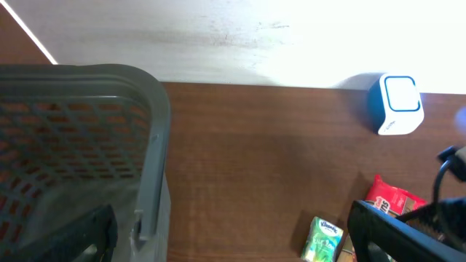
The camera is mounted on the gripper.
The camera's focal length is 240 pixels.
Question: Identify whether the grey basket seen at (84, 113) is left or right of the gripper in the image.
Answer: left

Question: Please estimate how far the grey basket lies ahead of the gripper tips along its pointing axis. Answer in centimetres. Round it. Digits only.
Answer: 19

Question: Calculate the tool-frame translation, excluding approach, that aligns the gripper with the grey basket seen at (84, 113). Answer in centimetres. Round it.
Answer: left by 18; down by 3

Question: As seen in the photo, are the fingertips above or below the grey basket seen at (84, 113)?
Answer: below

